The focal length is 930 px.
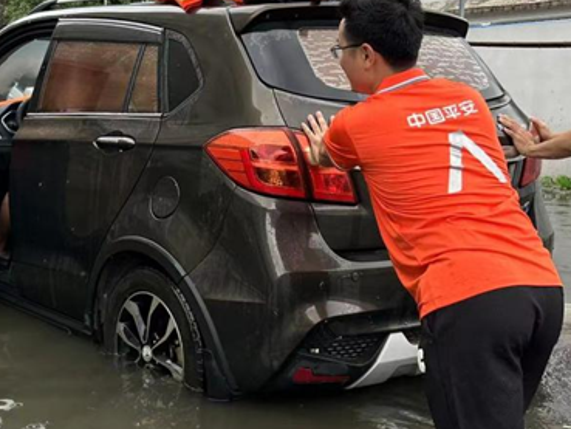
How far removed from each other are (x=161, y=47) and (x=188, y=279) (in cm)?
101

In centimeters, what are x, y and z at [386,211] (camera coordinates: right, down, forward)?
(29, -1, 276)

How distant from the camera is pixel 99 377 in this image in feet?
13.4

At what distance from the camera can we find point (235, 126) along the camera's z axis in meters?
3.38

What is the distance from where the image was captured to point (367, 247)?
3.37 m

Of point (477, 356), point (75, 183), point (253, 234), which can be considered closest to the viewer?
point (477, 356)

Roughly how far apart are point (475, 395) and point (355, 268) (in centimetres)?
86

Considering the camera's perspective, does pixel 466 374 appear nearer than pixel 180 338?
Yes

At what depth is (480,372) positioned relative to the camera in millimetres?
2537

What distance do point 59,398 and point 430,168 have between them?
2031 mm

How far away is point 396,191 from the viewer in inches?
106

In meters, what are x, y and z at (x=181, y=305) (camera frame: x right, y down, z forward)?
(-0.40, 0.35, 3.54)

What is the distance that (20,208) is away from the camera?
4508 millimetres

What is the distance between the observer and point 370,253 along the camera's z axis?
3372 millimetres

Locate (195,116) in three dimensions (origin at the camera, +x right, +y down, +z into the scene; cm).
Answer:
(-35, -37, 356)

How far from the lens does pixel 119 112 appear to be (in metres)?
3.96

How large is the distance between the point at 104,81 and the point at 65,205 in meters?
0.58

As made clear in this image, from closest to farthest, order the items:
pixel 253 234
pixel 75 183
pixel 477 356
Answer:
pixel 477 356
pixel 253 234
pixel 75 183

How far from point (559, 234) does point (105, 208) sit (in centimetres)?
483

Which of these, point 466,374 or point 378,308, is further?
point 378,308

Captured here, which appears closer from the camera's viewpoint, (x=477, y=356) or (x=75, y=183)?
(x=477, y=356)

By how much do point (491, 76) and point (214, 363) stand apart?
1.76 metres

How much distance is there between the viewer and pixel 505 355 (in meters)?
2.56
